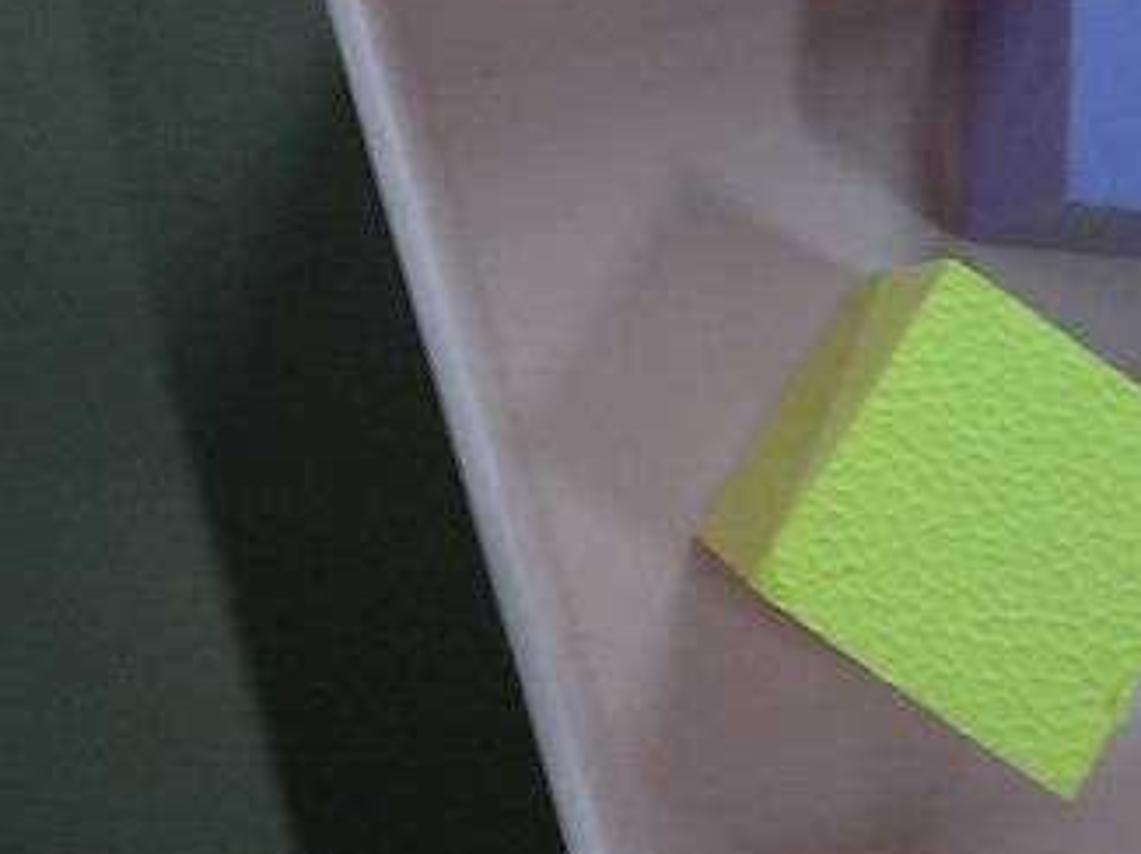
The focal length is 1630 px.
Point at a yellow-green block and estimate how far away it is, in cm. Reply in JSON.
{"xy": [967, 495], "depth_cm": 25.6}
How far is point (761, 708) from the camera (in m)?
0.309
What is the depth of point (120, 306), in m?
0.308
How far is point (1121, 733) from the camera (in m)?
0.315
